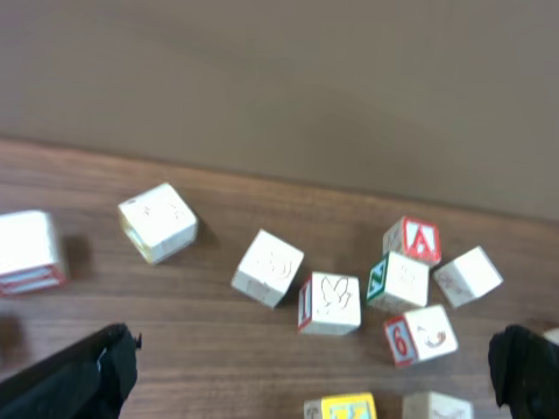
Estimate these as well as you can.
Quick check: fingertips to the pale cube seen at [271, 260], along the approach axis, how far? (in m) Reply in plain English.

Roughly 0.111 m.

Quick check: fingertips to the baseball cube seen at [15, 257], along the approach axis, how far? (in m) Reply in plain English.

Roughly 0.075 m.

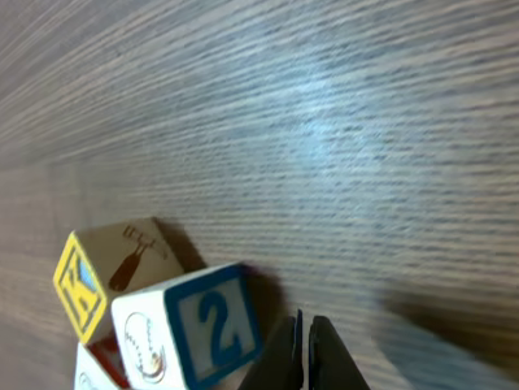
Quick check: fingertips to the pale baseball-marked cube seen at [186, 323], along the approach axis, how far? (in m) Reply in plain English.

Roughly 0.015 m.

